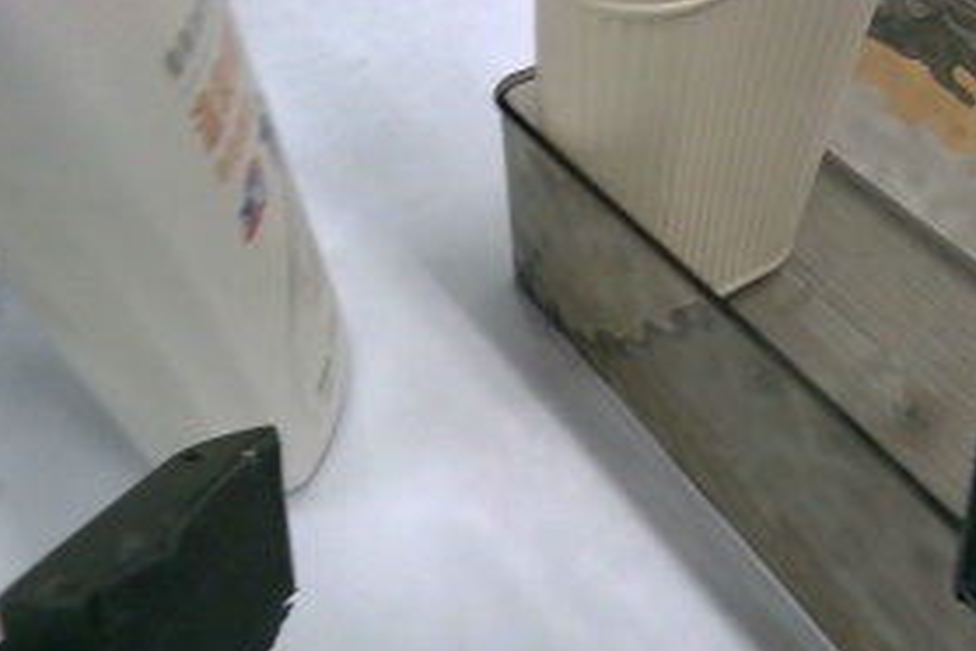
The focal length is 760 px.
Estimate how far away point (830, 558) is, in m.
0.183
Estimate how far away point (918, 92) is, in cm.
27.1
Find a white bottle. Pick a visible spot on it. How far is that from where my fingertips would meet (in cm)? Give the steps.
Where the fingertips would meet: pixel (615, 460), depth ≈ 11.2 cm
White bottle: pixel (64, 110), depth ≈ 12.0 cm
Ahead = object depth − fingertip depth = 12.0 − 11.2 = 0.8 cm
Right of the fingertips ≈ -8.7 cm
Down from the fingertips ≈ -5.5 cm
Straight-line distance = √(ahead² + right² + down²) = √(0.8² + (-8.7)² + (-5.5)²) = 10.3 cm
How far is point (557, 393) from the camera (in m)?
0.252
